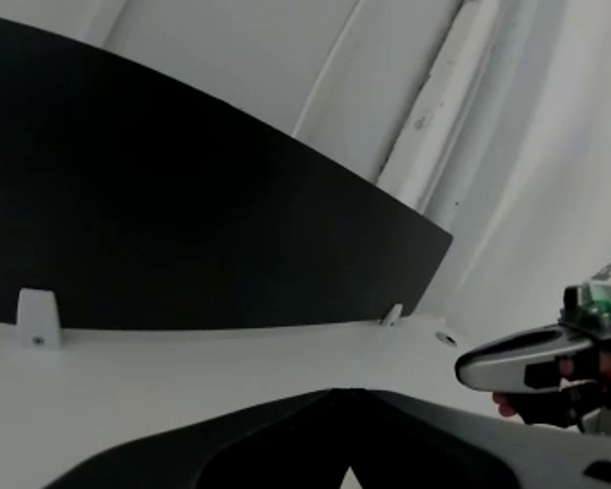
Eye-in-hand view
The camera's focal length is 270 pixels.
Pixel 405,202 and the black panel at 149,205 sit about 43.6 centimeters from each other.
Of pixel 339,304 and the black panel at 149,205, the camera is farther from pixel 339,304.
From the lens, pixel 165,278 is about 26.2 centimeters away.
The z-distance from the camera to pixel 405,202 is 50.2 centimeters.
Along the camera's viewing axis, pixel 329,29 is 37.0 centimeters out.
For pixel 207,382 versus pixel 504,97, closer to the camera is pixel 207,382.
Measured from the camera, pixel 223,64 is 32.0 centimeters away.
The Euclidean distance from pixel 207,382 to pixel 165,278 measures 12.0 centimeters.
